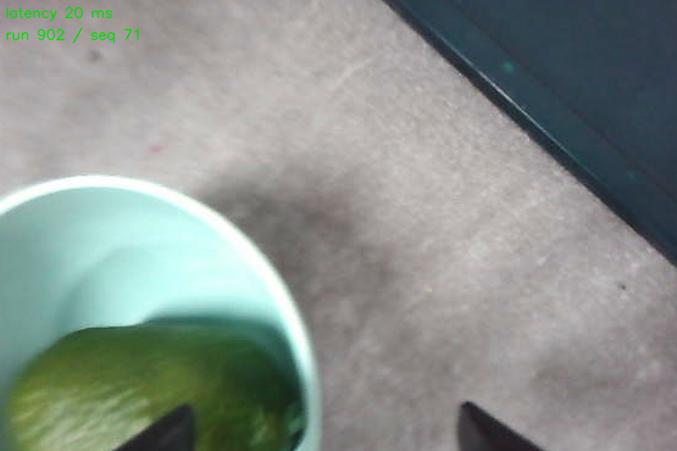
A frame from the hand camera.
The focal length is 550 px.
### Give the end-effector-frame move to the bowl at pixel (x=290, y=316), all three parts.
It's 0.9 cm left, 1.9 cm up and 1.6 cm forward.

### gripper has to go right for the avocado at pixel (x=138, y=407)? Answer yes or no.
No.

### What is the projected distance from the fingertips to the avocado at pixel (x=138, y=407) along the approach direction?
I'd say 1.6 cm.

